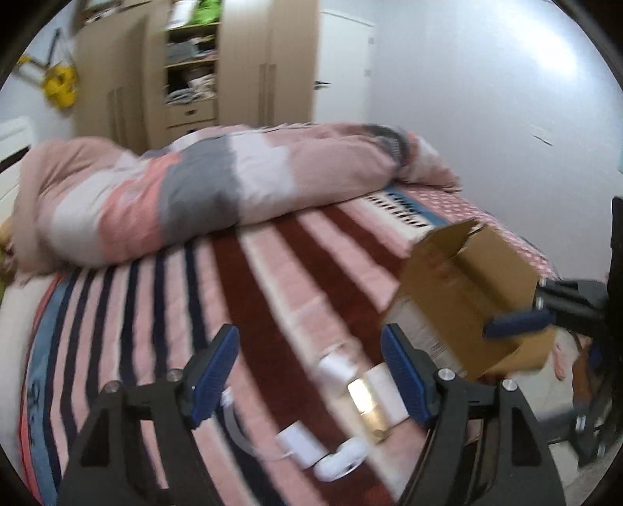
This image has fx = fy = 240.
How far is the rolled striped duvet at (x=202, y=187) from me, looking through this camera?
45.9 centimetres
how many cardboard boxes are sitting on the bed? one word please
one
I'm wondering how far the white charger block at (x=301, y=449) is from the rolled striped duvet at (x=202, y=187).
50.0 centimetres
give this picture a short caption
gripper over a striped bed
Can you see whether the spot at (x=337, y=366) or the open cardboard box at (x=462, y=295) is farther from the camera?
The spot at (x=337, y=366)
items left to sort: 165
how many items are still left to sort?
There are 165 items left to sort.
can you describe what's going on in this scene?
A bedroom is seen through a round, fisheye-like view, with dark gripper parts with blue pads at the lower edges. A striped bed holds a bunched-up duvet, an open cardboard box and a few small white items with a cable. Behind it are beige wardrobes with open shelves, a white door and a pale wall.
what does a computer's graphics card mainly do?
renders images for the display
